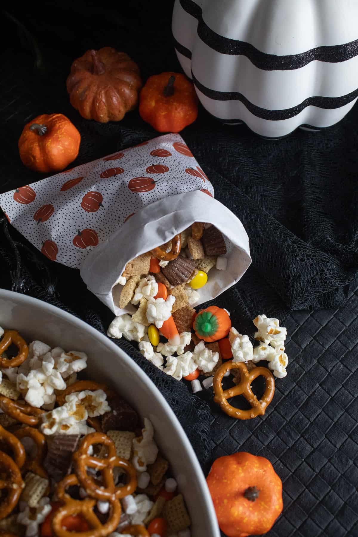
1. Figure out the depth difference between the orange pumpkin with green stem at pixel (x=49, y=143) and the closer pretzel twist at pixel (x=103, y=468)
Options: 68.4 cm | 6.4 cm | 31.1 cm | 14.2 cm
14.2 cm
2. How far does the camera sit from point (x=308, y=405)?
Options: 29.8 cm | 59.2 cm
59.2 cm
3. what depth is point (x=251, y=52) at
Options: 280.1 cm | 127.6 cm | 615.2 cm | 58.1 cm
58.1 cm
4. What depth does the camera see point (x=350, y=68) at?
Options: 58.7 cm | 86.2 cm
58.7 cm
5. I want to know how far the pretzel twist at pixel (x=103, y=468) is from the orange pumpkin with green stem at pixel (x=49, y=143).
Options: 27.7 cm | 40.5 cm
27.7 cm
